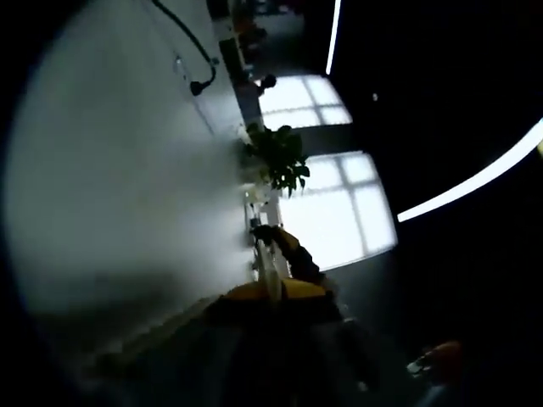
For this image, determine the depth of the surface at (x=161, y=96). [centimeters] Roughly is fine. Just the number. 18
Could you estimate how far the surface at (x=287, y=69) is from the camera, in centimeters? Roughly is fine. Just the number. 356
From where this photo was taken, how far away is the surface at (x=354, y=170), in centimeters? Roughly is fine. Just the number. 278
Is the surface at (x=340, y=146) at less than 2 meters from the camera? No
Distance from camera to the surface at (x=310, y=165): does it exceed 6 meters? No
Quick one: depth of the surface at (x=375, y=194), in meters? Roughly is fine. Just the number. 2.66
